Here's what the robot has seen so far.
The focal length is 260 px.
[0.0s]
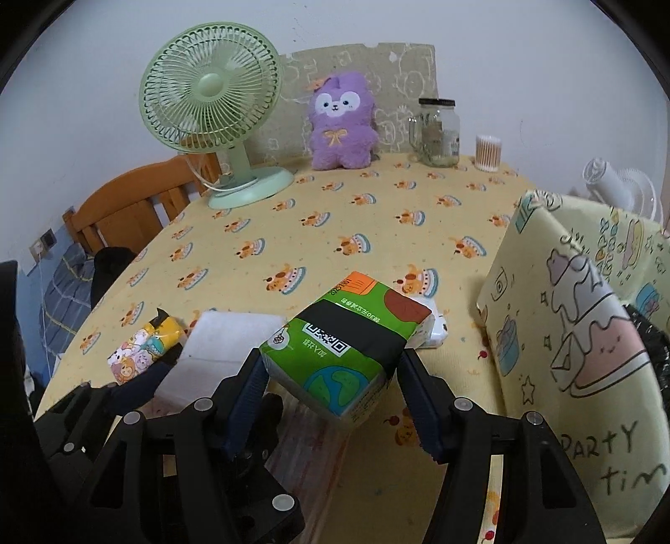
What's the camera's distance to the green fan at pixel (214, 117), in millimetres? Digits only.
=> 277
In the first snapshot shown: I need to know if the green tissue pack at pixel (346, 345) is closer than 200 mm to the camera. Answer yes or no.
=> Yes
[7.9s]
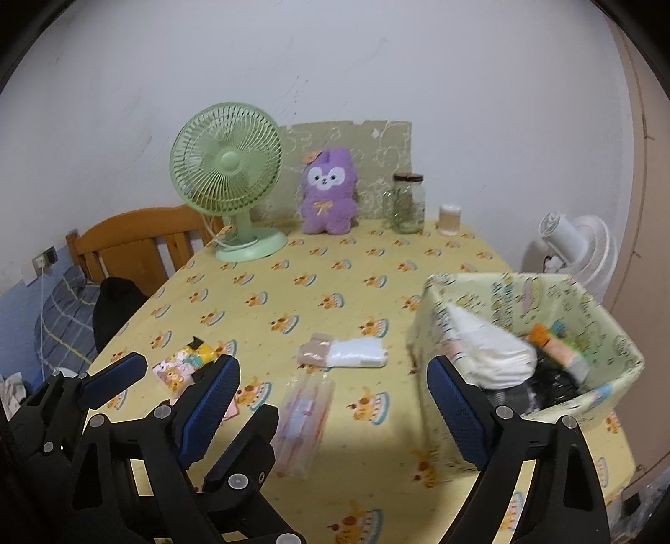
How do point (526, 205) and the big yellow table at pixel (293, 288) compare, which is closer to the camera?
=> big yellow table at pixel (293, 288)
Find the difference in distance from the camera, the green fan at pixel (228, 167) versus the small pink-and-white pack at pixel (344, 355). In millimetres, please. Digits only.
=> 118
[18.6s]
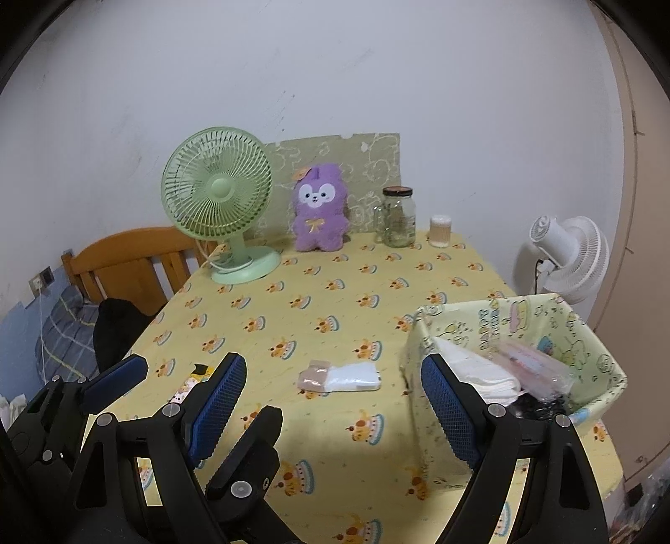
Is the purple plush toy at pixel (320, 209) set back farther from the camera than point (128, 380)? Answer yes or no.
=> Yes
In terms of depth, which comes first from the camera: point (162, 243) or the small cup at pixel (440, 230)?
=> small cup at pixel (440, 230)
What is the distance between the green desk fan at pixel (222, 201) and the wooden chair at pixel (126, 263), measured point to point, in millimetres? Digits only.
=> 695
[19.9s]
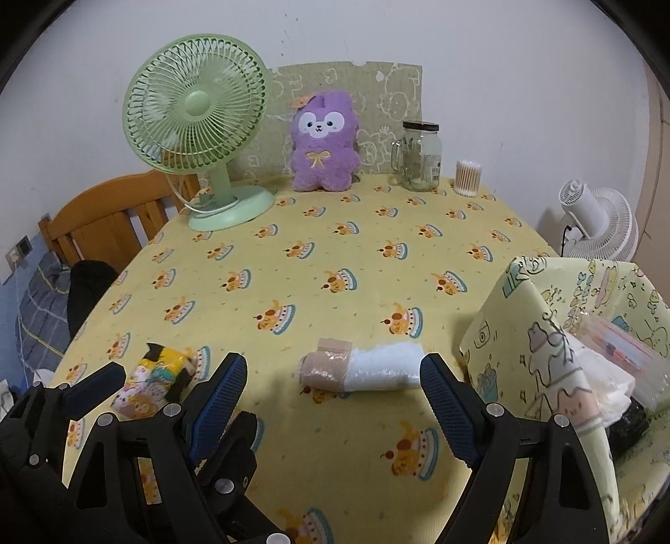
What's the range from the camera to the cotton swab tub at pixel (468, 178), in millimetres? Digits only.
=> 441
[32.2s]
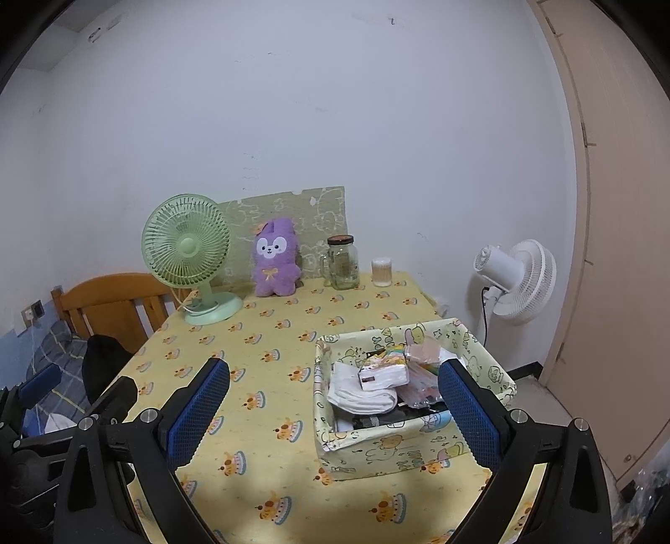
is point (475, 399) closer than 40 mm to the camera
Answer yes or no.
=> No
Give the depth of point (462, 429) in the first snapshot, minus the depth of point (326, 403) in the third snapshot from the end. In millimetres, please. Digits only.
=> -206
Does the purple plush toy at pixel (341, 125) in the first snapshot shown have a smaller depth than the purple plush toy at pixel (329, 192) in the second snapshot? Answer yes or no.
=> Yes
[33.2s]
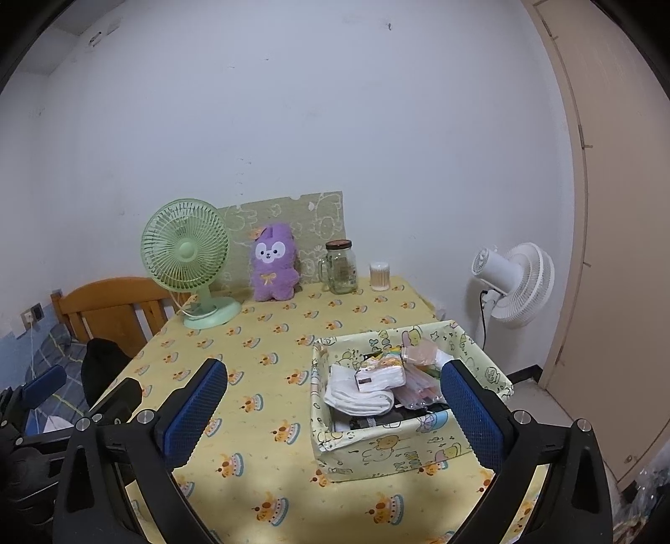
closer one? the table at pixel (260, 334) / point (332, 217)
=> table at pixel (260, 334)
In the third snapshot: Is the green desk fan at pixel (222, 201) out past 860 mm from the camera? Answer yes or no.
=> No
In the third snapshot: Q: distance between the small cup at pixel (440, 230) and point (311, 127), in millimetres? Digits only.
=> 422
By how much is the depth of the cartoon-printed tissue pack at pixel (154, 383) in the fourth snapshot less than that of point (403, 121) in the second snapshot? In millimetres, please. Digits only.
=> 401
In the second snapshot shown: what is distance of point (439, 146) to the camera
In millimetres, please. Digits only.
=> 578
